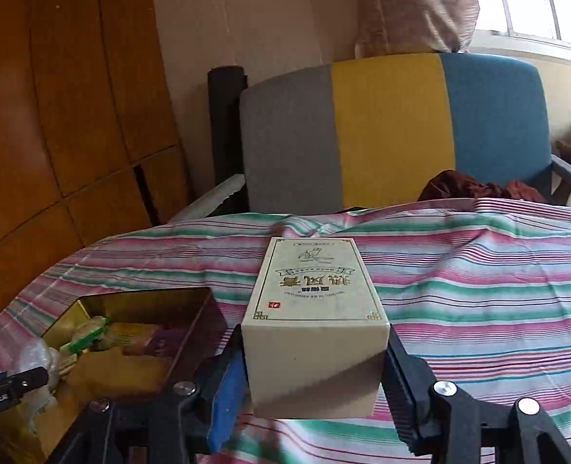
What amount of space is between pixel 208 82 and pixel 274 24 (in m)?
0.39

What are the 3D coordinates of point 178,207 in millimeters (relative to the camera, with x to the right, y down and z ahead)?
(-543, -130, 1440)

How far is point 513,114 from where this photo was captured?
2.286 ft

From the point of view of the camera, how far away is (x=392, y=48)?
2.963 ft

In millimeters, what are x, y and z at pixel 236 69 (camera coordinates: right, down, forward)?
(-225, -709, 1154)

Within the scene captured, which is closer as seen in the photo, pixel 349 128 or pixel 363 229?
pixel 363 229

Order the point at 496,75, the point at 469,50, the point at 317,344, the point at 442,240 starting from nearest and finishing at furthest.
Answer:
the point at 317,344 < the point at 442,240 < the point at 496,75 < the point at 469,50

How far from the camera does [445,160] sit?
32.46 inches

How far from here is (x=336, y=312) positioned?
0.10 metres

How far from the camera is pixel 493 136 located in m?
0.74

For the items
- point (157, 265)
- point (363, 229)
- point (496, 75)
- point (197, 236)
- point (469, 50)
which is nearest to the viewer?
point (363, 229)

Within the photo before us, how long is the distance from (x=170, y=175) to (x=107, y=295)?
1.13m

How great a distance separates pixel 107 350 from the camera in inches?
11.43

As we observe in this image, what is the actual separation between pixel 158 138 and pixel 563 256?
1544 millimetres

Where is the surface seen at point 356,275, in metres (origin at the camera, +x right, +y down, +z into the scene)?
(0.030, 0.019, 0.124)

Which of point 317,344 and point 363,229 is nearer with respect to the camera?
point 317,344

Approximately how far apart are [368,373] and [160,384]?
18.8cm

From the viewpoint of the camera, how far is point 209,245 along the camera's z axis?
1.817 ft

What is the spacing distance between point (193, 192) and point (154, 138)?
1.261 ft

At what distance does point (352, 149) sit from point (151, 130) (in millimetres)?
956

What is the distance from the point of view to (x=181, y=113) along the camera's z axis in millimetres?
1417

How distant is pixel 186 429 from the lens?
0.198ft

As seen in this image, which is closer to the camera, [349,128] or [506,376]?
[506,376]
